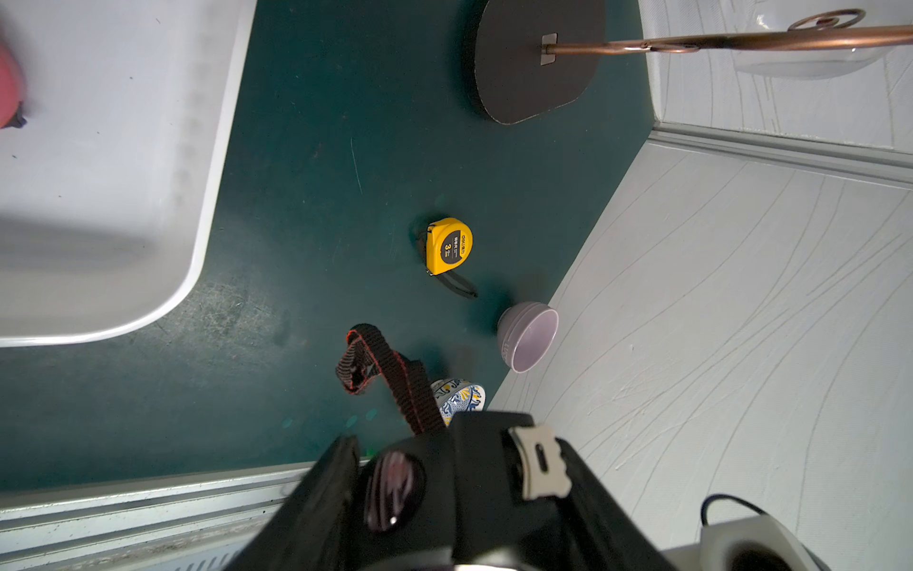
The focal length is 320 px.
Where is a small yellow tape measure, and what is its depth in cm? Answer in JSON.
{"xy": [448, 241], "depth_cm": 35.3}
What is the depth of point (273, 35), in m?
0.211
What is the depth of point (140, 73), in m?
0.180
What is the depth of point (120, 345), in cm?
22.7
